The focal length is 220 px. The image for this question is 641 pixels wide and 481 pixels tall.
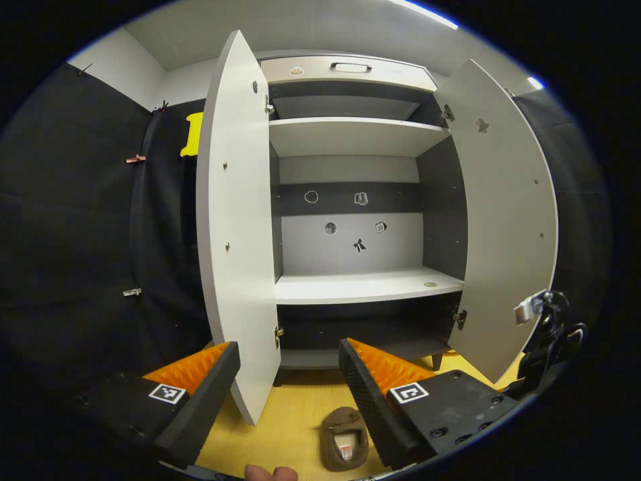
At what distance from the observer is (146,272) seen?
28.33 inches

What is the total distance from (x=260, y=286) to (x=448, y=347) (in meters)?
0.508

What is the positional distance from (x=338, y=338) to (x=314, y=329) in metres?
0.089

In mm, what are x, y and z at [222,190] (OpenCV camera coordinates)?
(-100, -59, 197)

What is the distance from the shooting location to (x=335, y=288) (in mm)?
502

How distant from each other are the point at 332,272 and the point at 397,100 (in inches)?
26.36

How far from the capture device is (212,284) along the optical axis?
0.574ft

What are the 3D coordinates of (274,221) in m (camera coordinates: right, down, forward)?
(-0.118, -0.056, 0.541)

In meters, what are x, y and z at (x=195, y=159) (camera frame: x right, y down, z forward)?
(-0.601, -0.460, 0.852)

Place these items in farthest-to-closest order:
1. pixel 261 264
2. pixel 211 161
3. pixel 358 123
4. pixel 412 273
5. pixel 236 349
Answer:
pixel 412 273, pixel 358 123, pixel 261 264, pixel 211 161, pixel 236 349

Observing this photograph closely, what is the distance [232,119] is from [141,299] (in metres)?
0.970

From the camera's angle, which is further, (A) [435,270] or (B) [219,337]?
(A) [435,270]

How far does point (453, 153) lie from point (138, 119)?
1383 millimetres

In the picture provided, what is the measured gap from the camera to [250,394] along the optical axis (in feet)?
0.705

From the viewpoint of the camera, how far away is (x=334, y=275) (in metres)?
0.627

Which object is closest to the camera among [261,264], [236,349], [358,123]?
[236,349]

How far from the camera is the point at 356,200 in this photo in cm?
69.3

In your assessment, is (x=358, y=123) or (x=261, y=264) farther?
(x=358, y=123)

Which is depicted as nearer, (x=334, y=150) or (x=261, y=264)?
(x=261, y=264)

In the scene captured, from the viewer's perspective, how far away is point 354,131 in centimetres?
48.8

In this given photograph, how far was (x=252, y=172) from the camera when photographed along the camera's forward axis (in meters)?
0.300

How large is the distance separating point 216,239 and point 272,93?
54.9cm

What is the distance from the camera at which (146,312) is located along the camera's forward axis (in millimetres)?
688
